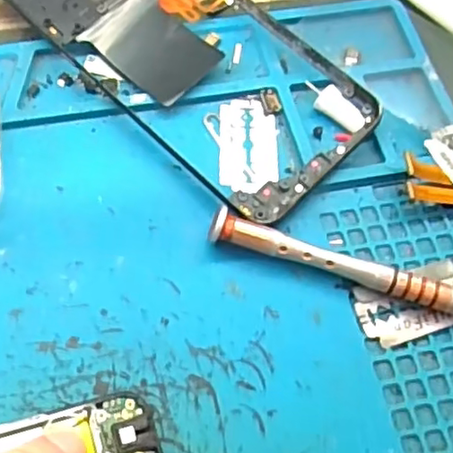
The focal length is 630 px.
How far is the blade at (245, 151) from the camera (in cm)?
24.7
